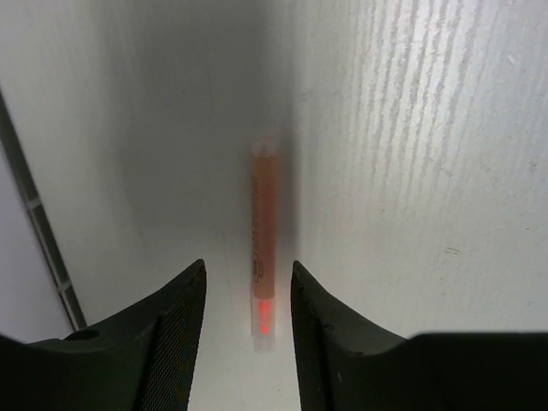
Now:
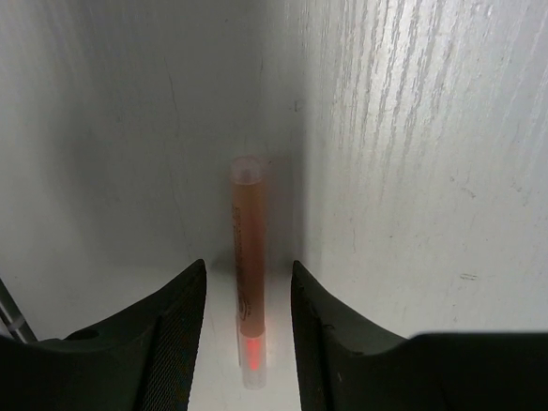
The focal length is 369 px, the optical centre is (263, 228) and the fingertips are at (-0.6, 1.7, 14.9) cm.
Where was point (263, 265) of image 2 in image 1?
[274, 230]
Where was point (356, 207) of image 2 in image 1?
[352, 183]
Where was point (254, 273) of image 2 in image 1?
[267, 237]
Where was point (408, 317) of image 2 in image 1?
[401, 289]
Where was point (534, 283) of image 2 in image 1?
[511, 259]
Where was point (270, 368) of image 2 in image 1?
[278, 337]
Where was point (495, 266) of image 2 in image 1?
[475, 241]
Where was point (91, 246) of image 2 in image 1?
[134, 212]
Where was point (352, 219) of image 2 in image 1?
[349, 193]
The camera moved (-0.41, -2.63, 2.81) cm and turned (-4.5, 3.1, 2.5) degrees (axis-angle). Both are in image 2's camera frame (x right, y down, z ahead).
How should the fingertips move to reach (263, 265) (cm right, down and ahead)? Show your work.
Same point in image 1: (274, 230)
Lens distortion: small
With the camera's turn undone = (274, 230) rotated by (4.5, -3.1, -2.5) degrees = (253, 201)
Shift in y = 201 - 265 = -64 px
Pixels from centre = 201 - 228 = -27 px
Depth = (focal length * move down - pixels from centre * move ahead) / shift = (369 * (-2.63) - (-27) * 2.81) / (-64) = (-970.47 - (-75.87)) / (-64) = -894.6 / (-64) = 14.0 cm
Right of the camera = (x - centre x) * depth / focal length = (263 - 263) * 14.0 / 369 = 0.0 cm
Down from the camera = (y - centre y) * depth / focal length = (265 - 228) * 14.0 / 369 = 1.4 cm
From the fingertips = (right, down, depth) - fingertips = (0.0, 1.4, 14.0) - (-0.6, 1.7, 14.9) = (0.6, -0.3, -0.9) cm
Between the fingers? yes
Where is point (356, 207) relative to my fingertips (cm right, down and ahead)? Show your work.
Same point in image 1: (352, 183)
Lens distortion: small
With the camera's turn undone = (352, 183) rotated by (4.5, -3.1, -2.5) degrees = (329, 150)
Shift in y = 150 - 207 = -57 px
Pixels from centre = 150 - 228 = -78 px
Depth = (focal length * move down - pixels from centre * move ahead) / shift = (369 * (-2.63) - (-78) * 2.81) / (-57) = (-970.47 - (-219.18)) / (-57) = -751.29 / (-57) = 13.2 cm
Right of the camera = (x - centre x) * depth / focal length = (356 - 263) * 13.2 / 369 = 3.3 cm
Down from the camera = (y - centre y) * depth / focal length = (207 - 228) * 13.2 / 369 = -0.8 cm
From the fingertips = (right, down, depth) - fingertips = (3.3, -0.8, 13.2) - (-0.6, 1.7, 14.9) = (3.9, -2.5, -1.7) cm
Between the fingers? no
